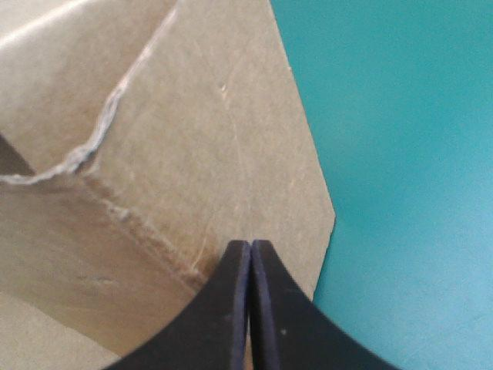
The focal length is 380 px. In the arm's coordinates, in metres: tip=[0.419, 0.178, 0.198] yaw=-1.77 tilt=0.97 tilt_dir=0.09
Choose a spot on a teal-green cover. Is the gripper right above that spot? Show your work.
Teal-green cover: at (394, 75)
Spot straight below the gripper: (326, 329)
Gap right in the picture ≈ 0.068 m
Gap up in the picture ≈ 0.177 m
Picture right, in the arm's axes = (cos(yaw), sin(yaw)) = (cos(-1.77), sin(-1.77)) = (-0.198, -0.980)
Picture up, in the arm's axes = (-sin(yaw), cos(yaw)) = (0.980, -0.198)
Move = gap right · picture right + gap up · picture up = 0.068 · (-0.198, -0.980) + 0.177 · (0.980, -0.198) = (0.160, -0.102) m
Goal = tip + move = (0.419, 0.178) + (0.160, -0.102) = (0.579, 0.076) m
Distance to move = √(0.160² + (-0.102)²) = 0.190 m
Lined up (within 0.02 m)? 0.190 ≥ 0.02, so no
